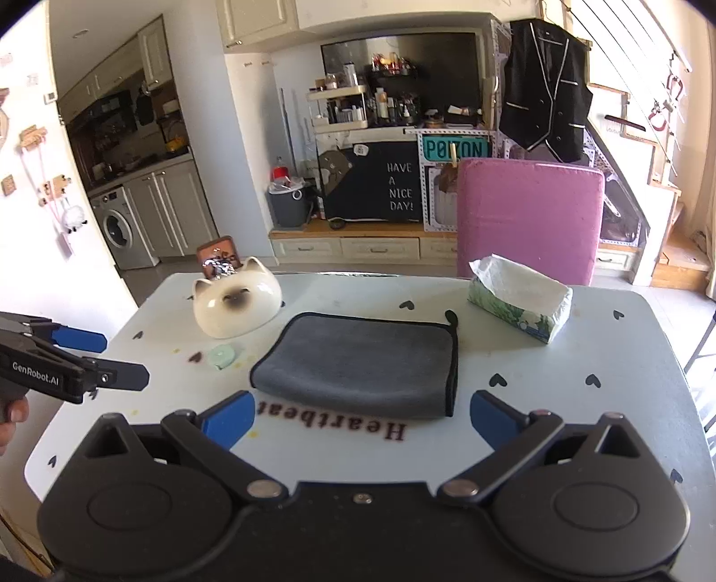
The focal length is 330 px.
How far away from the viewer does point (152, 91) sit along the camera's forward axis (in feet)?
5.248

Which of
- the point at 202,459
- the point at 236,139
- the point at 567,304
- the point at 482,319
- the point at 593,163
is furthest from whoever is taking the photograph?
the point at 236,139

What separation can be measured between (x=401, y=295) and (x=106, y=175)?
10.770 feet

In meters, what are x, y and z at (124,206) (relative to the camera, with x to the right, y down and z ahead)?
(-2.060, -0.890, 2.201)

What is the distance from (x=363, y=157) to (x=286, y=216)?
660mm

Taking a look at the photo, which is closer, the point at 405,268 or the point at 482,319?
the point at 482,319

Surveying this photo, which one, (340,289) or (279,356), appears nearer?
(279,356)

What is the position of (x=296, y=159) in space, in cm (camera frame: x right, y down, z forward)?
(-48.6, -107.6, 217.9)

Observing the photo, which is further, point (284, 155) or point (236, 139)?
point (284, 155)

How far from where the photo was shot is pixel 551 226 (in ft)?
4.564

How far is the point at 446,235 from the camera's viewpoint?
1.821 meters

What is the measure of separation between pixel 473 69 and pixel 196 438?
7.162 feet

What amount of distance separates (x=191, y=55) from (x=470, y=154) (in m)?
1.737

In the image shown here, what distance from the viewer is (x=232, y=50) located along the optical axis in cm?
132.7

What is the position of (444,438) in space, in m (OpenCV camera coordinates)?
(0.101, 0.163, 0.392)

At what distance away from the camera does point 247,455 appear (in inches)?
15.76

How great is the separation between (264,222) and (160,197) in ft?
3.113

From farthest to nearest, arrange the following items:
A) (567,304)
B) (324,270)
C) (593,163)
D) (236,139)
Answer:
1. (324,270)
2. (236,139)
3. (593,163)
4. (567,304)

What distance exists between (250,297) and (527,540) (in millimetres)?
578

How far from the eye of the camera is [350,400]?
438 millimetres

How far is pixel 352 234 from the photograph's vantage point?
197.5 cm

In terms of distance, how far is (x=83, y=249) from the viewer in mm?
879

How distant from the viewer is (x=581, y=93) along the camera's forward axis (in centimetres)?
105.7
